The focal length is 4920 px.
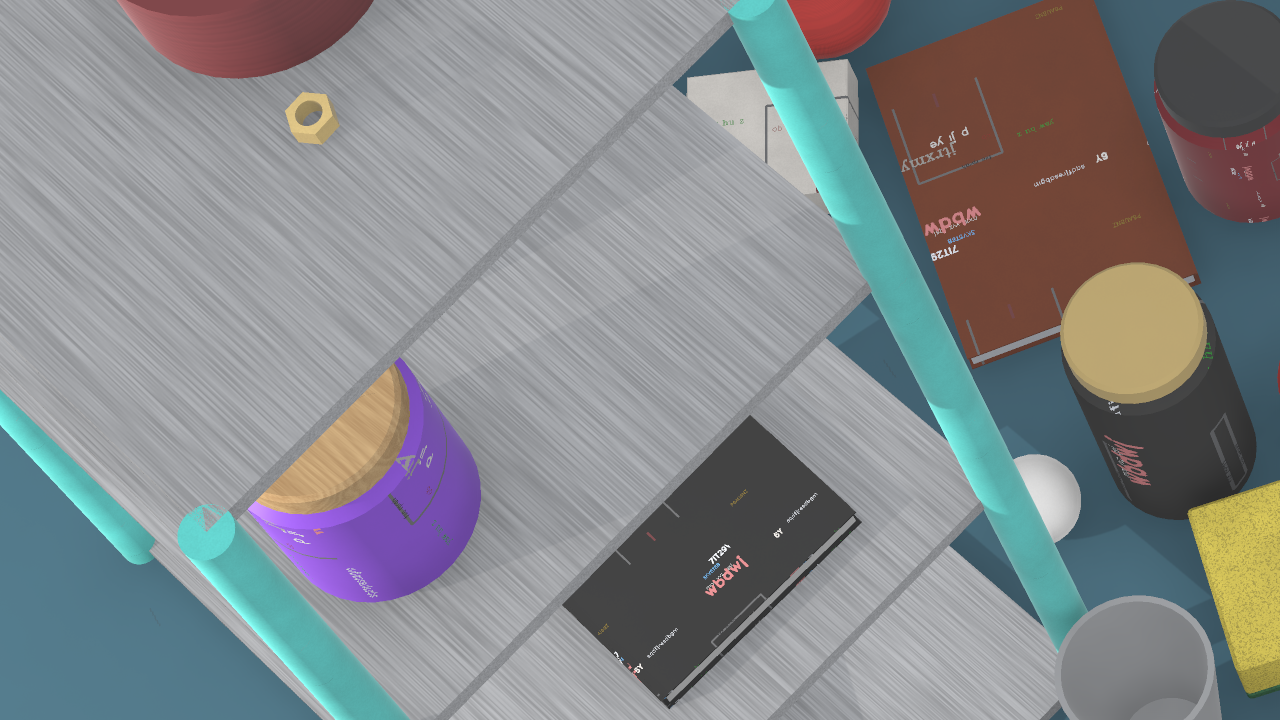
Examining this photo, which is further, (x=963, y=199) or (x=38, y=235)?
(x=963, y=199)

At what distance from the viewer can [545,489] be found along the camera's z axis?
1.933 meters

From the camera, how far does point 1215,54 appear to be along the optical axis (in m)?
2.336

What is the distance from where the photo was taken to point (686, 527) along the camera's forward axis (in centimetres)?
214.9

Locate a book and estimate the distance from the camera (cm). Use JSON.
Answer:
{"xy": [1025, 170], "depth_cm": 244.4}

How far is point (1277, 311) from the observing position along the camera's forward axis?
7.843ft

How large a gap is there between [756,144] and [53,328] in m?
0.774

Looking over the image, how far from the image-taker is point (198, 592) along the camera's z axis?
2472 millimetres

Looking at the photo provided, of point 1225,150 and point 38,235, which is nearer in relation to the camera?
point 38,235

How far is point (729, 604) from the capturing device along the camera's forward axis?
212.9cm

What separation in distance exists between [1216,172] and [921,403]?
18.7 cm

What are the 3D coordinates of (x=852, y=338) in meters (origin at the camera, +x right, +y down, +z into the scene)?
(0.106, -0.011, 2.445)

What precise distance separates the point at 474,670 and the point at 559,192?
0.837ft

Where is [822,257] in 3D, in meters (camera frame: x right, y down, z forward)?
(0.072, -0.041, 1.943)

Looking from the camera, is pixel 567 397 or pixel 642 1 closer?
pixel 642 1

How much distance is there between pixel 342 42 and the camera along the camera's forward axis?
1772mm

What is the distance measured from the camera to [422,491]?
1.875 m

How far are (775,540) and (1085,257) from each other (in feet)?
1.139
